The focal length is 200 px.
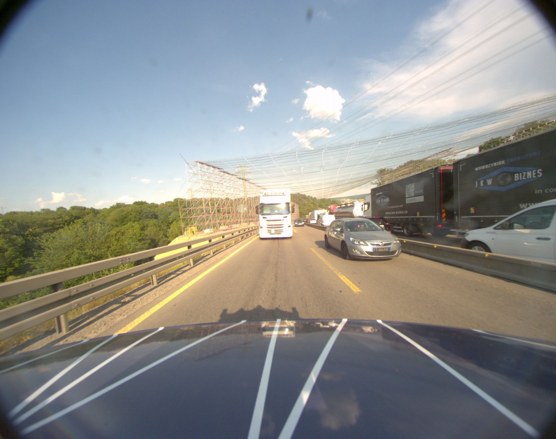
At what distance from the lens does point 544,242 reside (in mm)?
4150

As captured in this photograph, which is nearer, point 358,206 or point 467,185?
point 467,185

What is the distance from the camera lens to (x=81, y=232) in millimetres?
32143

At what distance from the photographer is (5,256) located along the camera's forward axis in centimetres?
5363

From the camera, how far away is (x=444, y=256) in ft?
19.2

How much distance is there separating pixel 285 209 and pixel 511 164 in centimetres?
1289

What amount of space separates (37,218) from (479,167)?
114501 millimetres

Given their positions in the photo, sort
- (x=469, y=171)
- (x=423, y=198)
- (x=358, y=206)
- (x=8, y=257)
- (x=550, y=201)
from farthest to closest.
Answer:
(x=8, y=257) > (x=358, y=206) > (x=423, y=198) > (x=469, y=171) > (x=550, y=201)

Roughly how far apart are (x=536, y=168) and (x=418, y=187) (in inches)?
214

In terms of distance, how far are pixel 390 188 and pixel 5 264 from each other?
92.8 meters

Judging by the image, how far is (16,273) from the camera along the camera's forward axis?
56579mm

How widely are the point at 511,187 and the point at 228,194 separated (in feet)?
177

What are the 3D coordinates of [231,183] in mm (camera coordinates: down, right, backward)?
(-11255, -13925, -57745)

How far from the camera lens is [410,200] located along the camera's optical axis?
12.5m

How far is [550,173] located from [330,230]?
273 inches

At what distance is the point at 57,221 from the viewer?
77.7 meters

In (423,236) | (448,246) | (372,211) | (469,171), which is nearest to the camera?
(469,171)

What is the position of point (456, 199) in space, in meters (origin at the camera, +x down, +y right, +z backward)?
(-1.05, 8.39, -9.24)

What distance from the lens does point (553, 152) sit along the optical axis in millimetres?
5945

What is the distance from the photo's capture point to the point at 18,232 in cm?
6382

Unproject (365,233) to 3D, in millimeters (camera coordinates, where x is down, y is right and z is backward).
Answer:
(462, 3341, -7571)

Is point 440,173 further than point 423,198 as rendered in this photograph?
No

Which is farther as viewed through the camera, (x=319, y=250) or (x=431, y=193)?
(x=431, y=193)
